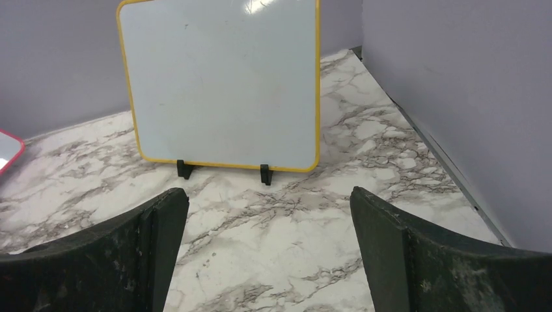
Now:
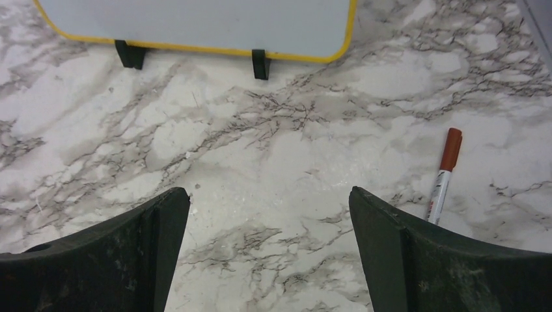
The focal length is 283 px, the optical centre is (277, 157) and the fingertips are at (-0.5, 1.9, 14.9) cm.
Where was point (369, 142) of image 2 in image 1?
[337, 222]
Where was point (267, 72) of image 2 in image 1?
[270, 180]
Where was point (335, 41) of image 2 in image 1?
[310, 158]
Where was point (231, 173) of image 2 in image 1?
[239, 244]
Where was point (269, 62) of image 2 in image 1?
[271, 174]
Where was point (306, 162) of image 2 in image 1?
[294, 237]
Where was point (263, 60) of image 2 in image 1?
[267, 171]
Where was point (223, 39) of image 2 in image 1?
[243, 159]
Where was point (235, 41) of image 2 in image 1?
[250, 161]
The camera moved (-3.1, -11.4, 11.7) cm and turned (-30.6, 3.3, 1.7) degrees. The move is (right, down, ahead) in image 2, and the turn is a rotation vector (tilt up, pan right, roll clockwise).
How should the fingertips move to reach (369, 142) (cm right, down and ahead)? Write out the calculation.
Same point in image 1: (337, 222)
Lens distortion: small
Without the rotation = (337, 222) rotated by (30.6, -3.3, -1.7) degrees = (321, 65)
Parallax in y = 65 − 142 = -77 px
Pixels from centre = 65 − 157 = -92 px
Depth = (focal length × move down − pixels from centre × move ahead) ÷ parallax = (283 × (-11.4) − (-92) × 11.7) ÷ (-77) = (-3226.2 − (-1076.4)) ÷ (-77) = -2149.8 ÷ (-77) = 27.9 cm
Right of the camera = (x − centre x) × depth ÷ focal length = (369 − 277) × 27.9 ÷ 283 = 9.1 cm
Down from the camera = (y − centre y) × depth ÷ focal length = (142 − 157) × 27.9 ÷ 283 = -1.5 cm
From the fingertips = (right, down, depth) − fingertips = (9.1, -1.5, 27.9) − (-0.5, 1.9, 14.9) = (9.6, -3.4, 13.0) cm
Between the fingers? no
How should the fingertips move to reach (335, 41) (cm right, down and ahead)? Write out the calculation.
Same point in image 1: (310, 158)
Lens distortion: small
Without the rotation = (310, 158) rotated by (30.6, -3.3, -1.7) degrees = (295, -10)
Parallax in y = -10 − 41 = -51 px
Pixels from centre = -10 − 157 = -167 px
Depth = (focal length × move down − pixels from centre × move ahead) ÷ parallax = (283 × (-11.4) − (-167) × 11.7) ÷ (-51) = (-3226.2 − (-1953.9)) ÷ (-51) = -1272.3 ÷ (-51) = 24.9 cm
Right of the camera = (x − centre x) × depth ÷ focal length = (335 − 277) × 24.9 ÷ 283 = 5.1 cm
Down from the camera = (y − centre y) × depth ÷ focal length = (41 − 157) × 24.9 ÷ 283 = -10.2 cm
From the fingertips = (right, down, depth) − fingertips = (5.1, -10.2, 24.9) − (-0.5, 1.9, 14.9) = (5.6, -12.1, 10.0) cm
Between the fingers? no
